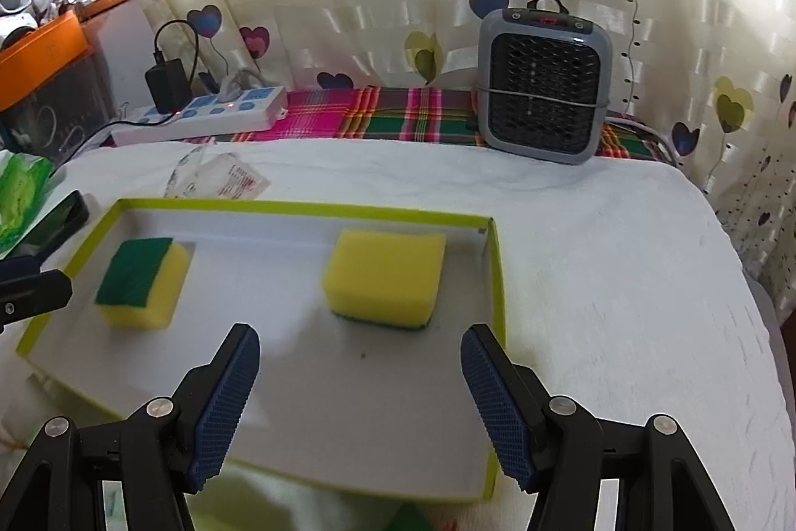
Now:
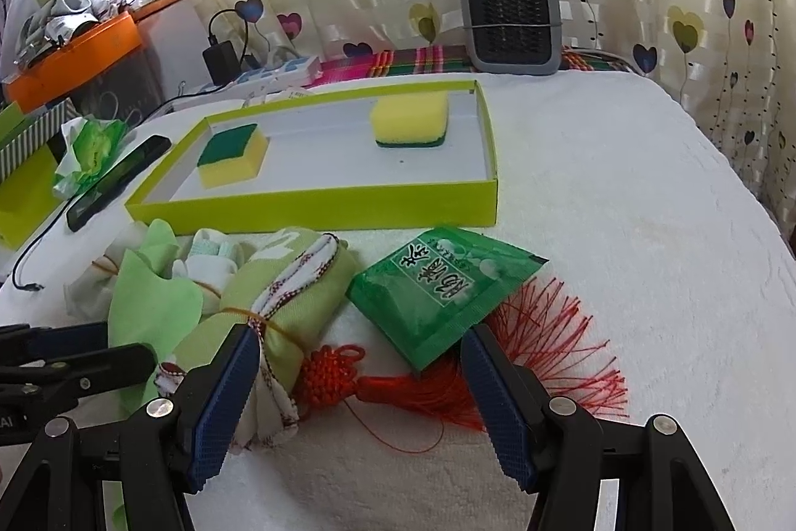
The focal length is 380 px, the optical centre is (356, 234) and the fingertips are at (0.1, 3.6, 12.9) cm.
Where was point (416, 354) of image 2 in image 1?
out of view
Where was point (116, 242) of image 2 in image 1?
[13, 404]
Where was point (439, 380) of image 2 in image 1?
out of view
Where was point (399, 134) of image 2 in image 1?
[365, 309]
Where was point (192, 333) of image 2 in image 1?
out of view
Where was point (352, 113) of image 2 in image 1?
[306, 231]
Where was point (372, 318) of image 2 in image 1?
out of view
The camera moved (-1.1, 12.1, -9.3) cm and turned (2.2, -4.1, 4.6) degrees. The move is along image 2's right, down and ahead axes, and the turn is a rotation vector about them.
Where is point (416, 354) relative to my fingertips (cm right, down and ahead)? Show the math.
In image 1: out of view, so can't triangulate
Depth ~ 14.7 cm
Right of the camera ~ 2.4 cm
Down from the camera ~ 4.8 cm
From the fingertips = (right, down, depth) - fingertips = (2.4, 4.8, 14.7) - (0.1, 3.6, 12.9) = (2.3, 1.2, 1.8) cm
Between the fingers? maybe
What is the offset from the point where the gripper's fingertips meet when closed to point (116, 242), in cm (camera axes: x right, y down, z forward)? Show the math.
In image 1: (13, 404)
Lens distortion: too large to triangulate
Depth ~ 23.9 cm
Right of the camera ~ -17.6 cm
Down from the camera ~ 0.6 cm
From the fingertips = (right, down, depth) - fingertips = (-17.6, 0.6, 23.9) - (0.1, 3.6, 12.9) = (-17.7, -3.0, 11.0) cm
Between the fingers? no
